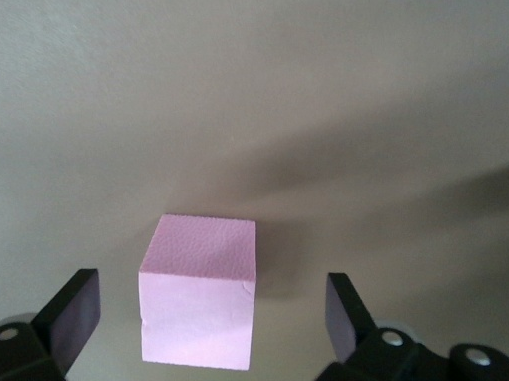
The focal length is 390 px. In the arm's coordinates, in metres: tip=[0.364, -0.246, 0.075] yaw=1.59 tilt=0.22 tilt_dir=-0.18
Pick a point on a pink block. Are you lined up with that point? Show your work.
Pink block: pixel (198, 271)
Where the gripper would land: (226, 204)
Gap right in the image ~ -0.012 m
Gap up in the image ~ -0.014 m
Image right, in the arm's axes = (cos(yaw), sin(yaw)) = (cos(1.59), sin(1.59)) = (-0.019, 1.000)
Image up, in the arm's axes = (-sin(yaw), cos(yaw)) = (-1.000, -0.019)
Move = gap right * image right + gap up * image up = -0.012 * (-0.019, 1.000) + (-0.014) * (-1.000, -0.019) = (0.014, -0.012) m
Target = tip + move = (0.364, -0.246) + (0.014, -0.012) = (0.378, -0.258) m
Distance to move = sqrt(0.014**2 + (-0.012)**2) = 0.018 m
Lined up (within 0.02 m)? 0.018 < 0.02, so yes
